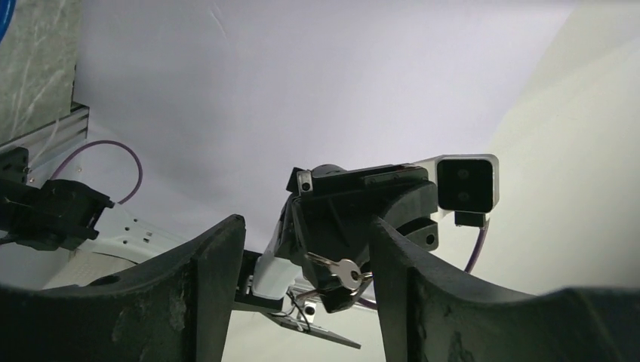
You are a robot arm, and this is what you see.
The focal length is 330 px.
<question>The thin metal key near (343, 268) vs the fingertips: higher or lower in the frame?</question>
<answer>lower</answer>
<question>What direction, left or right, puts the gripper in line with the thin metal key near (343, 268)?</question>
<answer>right</answer>
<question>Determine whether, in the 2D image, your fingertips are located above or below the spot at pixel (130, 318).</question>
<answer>above</answer>
